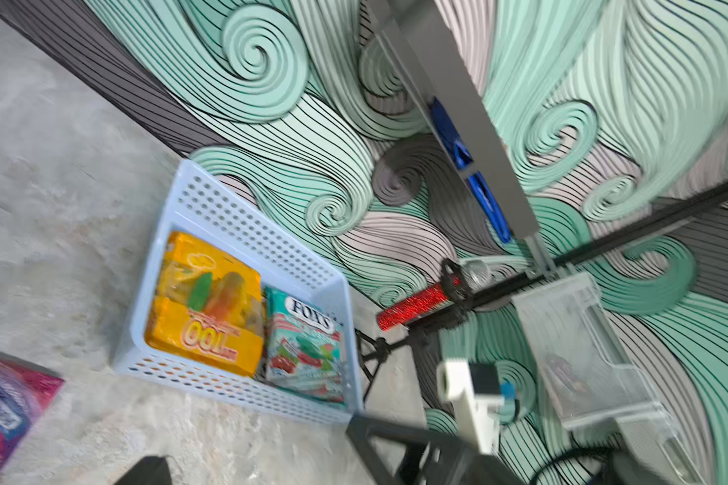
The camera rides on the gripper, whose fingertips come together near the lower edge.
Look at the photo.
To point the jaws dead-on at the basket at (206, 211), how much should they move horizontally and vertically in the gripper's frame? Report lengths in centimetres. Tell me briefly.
Go 16.2 centimeters to the left and 4.3 centimeters down.

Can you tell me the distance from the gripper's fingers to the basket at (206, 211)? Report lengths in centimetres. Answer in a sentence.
Distance from the claw tips to the basket at (206, 211) is estimated at 44.7 centimeters.

